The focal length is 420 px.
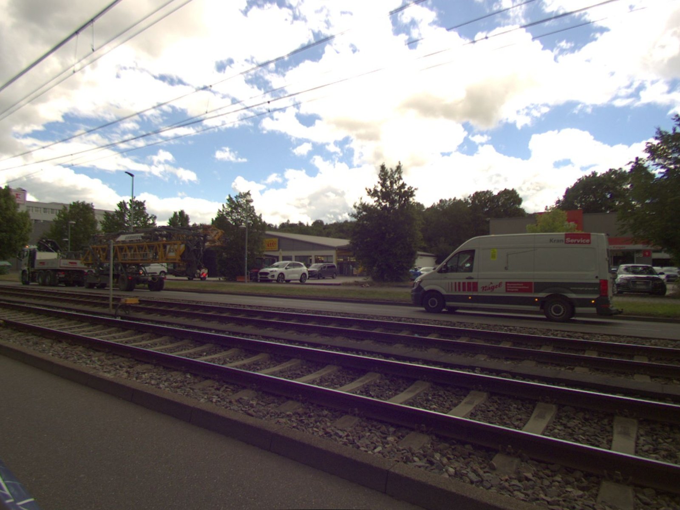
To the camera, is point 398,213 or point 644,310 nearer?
point 644,310

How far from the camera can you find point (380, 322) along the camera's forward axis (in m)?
9.50

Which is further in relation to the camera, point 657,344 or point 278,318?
point 278,318

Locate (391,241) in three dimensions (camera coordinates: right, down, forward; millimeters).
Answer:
(3198, -822, 26720)

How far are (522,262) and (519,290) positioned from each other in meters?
0.79

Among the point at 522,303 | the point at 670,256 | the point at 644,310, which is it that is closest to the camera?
the point at 644,310

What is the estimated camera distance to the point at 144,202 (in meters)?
44.7

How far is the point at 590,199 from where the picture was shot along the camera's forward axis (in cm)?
7410

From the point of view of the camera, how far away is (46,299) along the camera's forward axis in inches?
644

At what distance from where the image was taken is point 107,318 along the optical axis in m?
10.8

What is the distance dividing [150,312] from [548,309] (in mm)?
11385

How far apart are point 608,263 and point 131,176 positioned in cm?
3090

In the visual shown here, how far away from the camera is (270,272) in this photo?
3087 centimetres

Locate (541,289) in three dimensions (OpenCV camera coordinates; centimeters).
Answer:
(571, 95, 1222)

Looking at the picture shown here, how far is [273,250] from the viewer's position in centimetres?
6813

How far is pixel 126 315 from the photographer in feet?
35.4

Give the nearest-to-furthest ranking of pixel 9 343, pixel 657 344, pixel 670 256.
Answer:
1. pixel 9 343
2. pixel 657 344
3. pixel 670 256

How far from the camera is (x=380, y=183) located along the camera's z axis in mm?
26324

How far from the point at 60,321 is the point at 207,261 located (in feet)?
39.6

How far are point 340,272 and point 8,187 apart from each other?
45114 millimetres

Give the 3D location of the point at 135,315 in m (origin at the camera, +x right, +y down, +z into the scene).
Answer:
(-5.35, 1.53, 10.93)

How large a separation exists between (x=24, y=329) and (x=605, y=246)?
45.9 feet

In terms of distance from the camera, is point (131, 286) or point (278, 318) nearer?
point (278, 318)
